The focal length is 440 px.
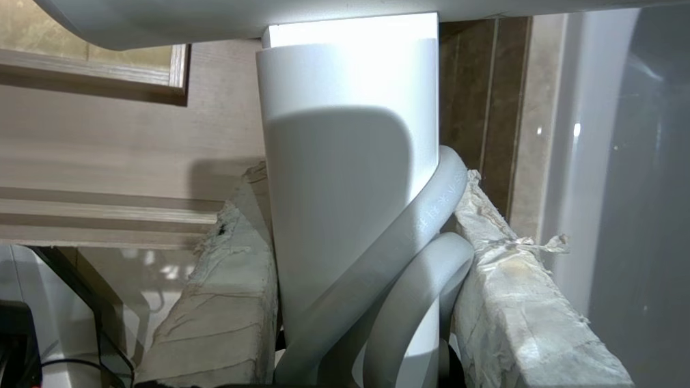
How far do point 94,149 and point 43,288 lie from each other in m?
0.231

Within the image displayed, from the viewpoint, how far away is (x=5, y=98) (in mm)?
590

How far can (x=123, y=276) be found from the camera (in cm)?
90.2

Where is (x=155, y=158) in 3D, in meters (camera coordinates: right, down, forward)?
(-0.298, -0.055, 0.671)

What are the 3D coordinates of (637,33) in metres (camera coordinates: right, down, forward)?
(0.352, -0.194, 0.545)

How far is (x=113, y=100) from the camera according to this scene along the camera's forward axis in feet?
2.099

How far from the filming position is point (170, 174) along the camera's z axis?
681mm

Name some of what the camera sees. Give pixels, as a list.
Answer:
- small white hair dryer (348, 181)

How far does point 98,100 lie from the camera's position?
632 millimetres

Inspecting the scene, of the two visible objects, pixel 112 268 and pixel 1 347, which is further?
pixel 112 268

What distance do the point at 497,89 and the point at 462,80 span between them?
78 mm

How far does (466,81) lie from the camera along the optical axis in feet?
2.023

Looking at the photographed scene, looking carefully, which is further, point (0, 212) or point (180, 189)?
point (180, 189)

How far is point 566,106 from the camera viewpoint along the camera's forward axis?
1.730 feet

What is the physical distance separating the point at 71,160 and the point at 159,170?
0.125 m

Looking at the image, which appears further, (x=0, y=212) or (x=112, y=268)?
(x=112, y=268)

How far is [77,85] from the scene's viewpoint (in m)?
0.604

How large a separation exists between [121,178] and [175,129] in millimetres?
112
